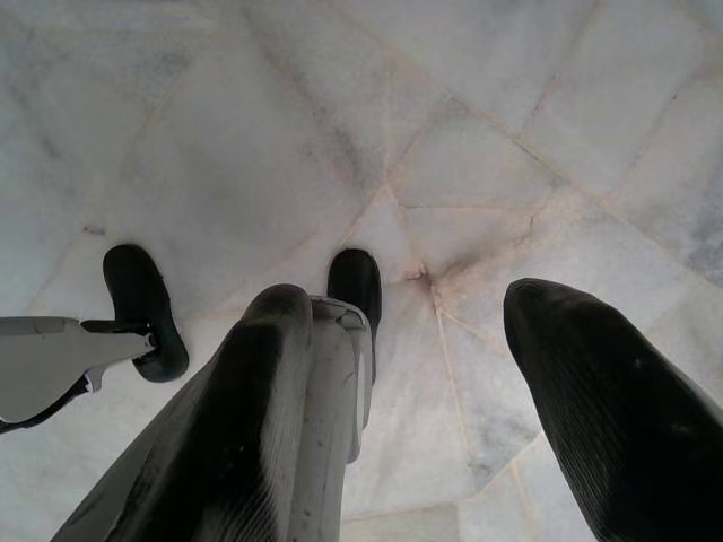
the surface at <479, 522> range from camera	644 mm
floor tiles (x, y)	<284, 124>
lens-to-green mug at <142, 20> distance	No green mug in this image
the surface at <493, 364> depth (from camera)	626 mm
